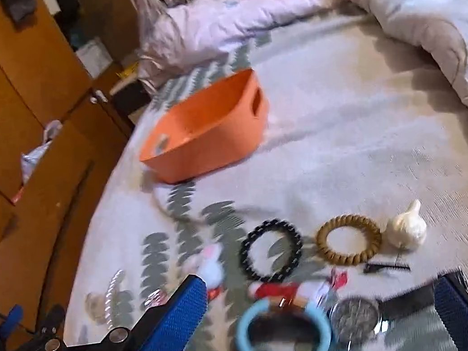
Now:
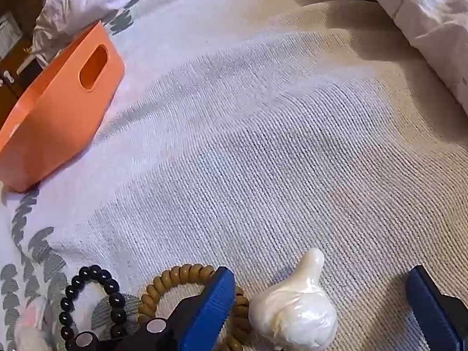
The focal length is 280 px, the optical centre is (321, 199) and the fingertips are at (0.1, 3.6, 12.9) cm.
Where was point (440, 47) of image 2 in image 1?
out of view
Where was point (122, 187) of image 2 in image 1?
[299, 176]
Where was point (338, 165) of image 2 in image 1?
[424, 166]
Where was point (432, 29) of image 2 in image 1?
out of view
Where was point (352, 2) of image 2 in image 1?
[427, 71]
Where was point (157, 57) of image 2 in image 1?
[294, 99]
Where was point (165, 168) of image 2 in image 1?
[329, 166]
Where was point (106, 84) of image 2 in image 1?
[263, 114]
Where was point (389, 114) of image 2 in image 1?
[449, 142]
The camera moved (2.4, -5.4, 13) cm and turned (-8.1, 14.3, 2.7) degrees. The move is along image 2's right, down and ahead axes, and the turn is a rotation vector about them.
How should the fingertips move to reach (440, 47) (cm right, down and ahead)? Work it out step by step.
Same point in image 1: out of view, so can't triangulate
Depth ≈ 14.0 cm
Right of the camera ≈ 7.2 cm
Down from the camera ≈ -9.2 cm
Offset = (right, down, depth) - fingertips = (7.2, -9.2, 14.0) - (0.1, 3.6, 12.9) = (7.1, -12.8, 1.1) cm
Between the fingers? no
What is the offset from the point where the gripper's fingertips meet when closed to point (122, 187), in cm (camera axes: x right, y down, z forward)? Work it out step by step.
Same point in image 1: (299, 176)
Lens distortion: too large to triangulate
Depth ≈ 13.5 cm
Right of the camera ≈ -11.8 cm
Down from the camera ≈ -0.7 cm
Offset = (right, down, depth) - fingertips = (-11.8, -0.7, 13.5) - (0.1, 3.6, 12.9) = (-11.9, -4.3, 0.6) cm
Between the fingers? no
